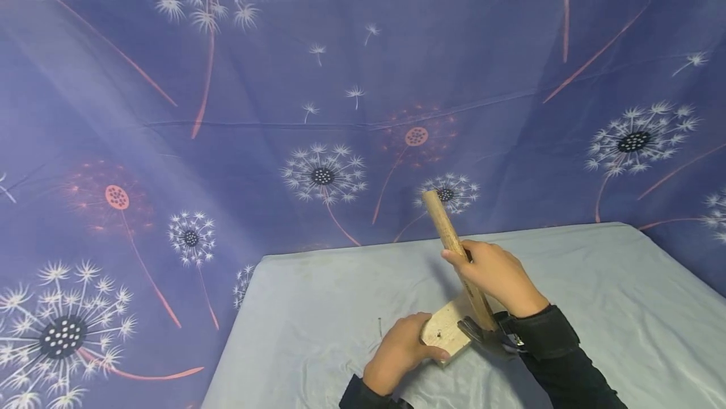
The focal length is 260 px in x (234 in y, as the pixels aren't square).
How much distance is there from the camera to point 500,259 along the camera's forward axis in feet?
1.227

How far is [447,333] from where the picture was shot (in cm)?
48.1

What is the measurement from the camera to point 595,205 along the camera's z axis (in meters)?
0.630

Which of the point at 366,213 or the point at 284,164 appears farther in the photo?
the point at 366,213

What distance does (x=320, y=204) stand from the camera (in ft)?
1.971

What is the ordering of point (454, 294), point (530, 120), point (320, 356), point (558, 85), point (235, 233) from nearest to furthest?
point (558, 85), point (530, 120), point (320, 356), point (454, 294), point (235, 233)

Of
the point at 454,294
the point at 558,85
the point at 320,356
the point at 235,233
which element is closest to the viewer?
the point at 558,85

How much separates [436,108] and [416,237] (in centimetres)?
37.4

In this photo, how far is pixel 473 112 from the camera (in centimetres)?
44.5

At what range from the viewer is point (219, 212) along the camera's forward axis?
24.11 inches

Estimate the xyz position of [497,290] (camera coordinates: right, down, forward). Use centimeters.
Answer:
(18.1, 12.3, 35.0)

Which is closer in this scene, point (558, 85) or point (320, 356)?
point (558, 85)

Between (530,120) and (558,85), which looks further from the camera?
(530,120)

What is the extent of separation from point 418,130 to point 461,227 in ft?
1.082

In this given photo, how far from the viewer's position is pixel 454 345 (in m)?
0.468

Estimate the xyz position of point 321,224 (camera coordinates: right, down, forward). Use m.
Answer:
(-0.101, 0.050, 0.657)

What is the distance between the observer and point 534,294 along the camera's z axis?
13.35 inches

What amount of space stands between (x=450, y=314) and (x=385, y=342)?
16.0cm

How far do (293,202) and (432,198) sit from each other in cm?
31.1

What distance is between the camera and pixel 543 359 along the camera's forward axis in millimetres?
316

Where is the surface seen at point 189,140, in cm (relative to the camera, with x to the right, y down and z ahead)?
(-31.6, -13.4, 48.4)

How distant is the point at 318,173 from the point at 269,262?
14.75 inches

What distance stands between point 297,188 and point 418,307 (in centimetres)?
38.5
